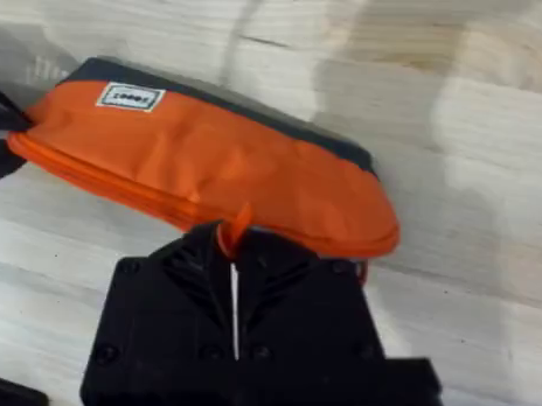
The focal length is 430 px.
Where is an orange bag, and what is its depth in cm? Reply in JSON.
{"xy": [164, 147], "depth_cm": 23.0}
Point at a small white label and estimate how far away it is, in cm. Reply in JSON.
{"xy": [127, 97], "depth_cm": 25.3}
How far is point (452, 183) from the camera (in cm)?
27.4
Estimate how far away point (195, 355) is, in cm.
10.9
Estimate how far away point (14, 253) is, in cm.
38.2
